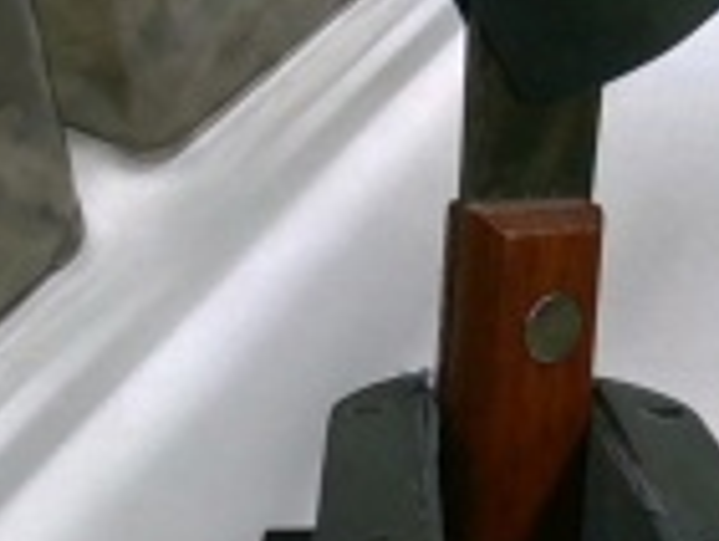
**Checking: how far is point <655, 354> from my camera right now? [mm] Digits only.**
222

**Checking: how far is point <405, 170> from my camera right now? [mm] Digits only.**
261

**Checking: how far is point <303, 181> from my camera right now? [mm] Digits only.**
257

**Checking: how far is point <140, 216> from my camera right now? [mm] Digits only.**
247

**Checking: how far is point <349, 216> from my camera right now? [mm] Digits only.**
249

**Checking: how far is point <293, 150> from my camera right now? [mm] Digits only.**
265

